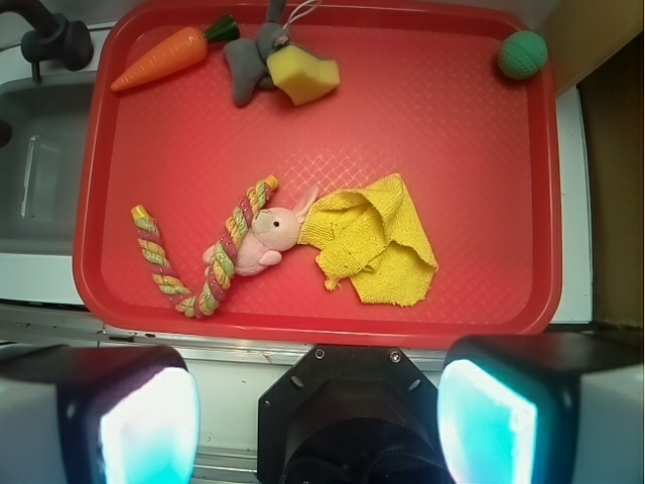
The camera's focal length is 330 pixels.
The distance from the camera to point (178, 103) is 299 mm.
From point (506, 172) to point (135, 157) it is 333 mm.
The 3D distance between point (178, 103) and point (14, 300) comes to 253 mm.
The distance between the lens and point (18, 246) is 309 mm.
